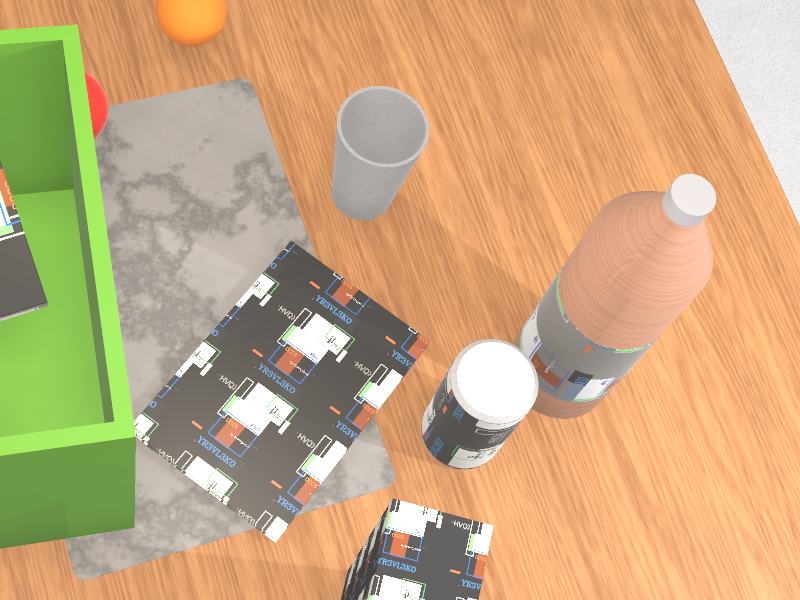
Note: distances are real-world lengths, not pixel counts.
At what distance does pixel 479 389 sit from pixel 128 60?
1.465 feet

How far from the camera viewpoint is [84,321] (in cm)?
111.2

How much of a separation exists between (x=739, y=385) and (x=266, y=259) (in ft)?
1.36

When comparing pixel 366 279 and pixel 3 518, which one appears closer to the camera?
pixel 3 518

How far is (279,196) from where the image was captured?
1190 mm

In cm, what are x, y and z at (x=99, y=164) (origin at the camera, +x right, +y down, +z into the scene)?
(-25.0, -11.3, 117.3)

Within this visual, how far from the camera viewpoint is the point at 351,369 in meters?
1.13

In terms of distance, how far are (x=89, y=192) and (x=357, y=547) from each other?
13.81 inches

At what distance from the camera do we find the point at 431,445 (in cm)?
110.7

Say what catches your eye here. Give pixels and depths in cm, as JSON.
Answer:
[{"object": "book", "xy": [280, 390], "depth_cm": 111.1}, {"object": "cup", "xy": [378, 139], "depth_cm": 117.4}]

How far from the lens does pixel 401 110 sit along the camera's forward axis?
1.13 m

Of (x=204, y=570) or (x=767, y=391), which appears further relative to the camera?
(x=767, y=391)

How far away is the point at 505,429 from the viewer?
1.03m

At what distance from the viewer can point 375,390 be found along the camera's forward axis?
1.12 metres

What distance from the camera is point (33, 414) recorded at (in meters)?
1.07

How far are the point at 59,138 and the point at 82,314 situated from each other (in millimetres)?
140

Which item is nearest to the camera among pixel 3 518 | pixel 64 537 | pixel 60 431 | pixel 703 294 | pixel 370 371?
pixel 60 431

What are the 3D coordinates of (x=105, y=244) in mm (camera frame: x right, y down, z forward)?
(-190, -36, 906)
